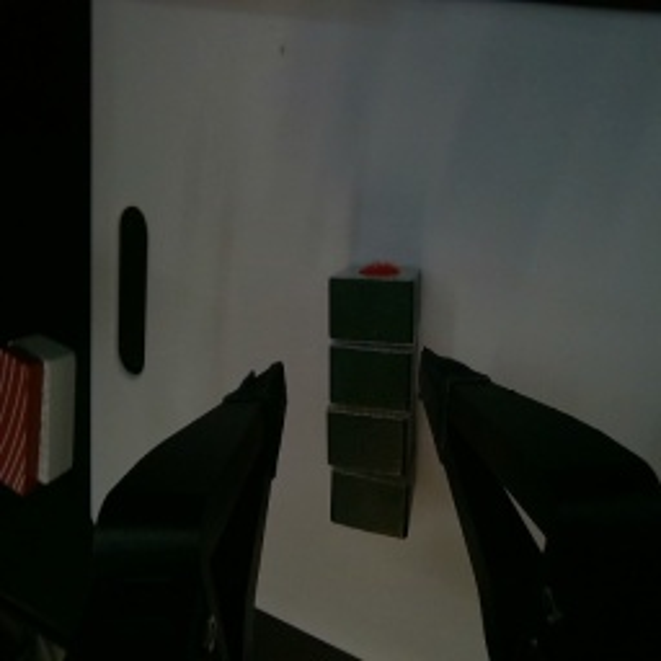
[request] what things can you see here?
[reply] a row of dark green blocks, a white board, a red and white object, gripper fingers
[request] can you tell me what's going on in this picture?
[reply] in a dim scene, two black gripper fingers are open on either side of a row of four dark green pieces on a white board, with a red and white object off to the left.
[request] What distance separates point (318, 564) from the camera in centimeters?
[reply] 22.8 centimetres.
[request] camera to the point near (370, 404) distance pls
I need it in centimeters.
[reply] 16.9 centimetres.
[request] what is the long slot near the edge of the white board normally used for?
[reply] it's normally a handle for carrying or hanging the board.
[request] Which object, point (391, 24) or point (324, 406), has more distance to the camera?
[reply] Point (324, 406).
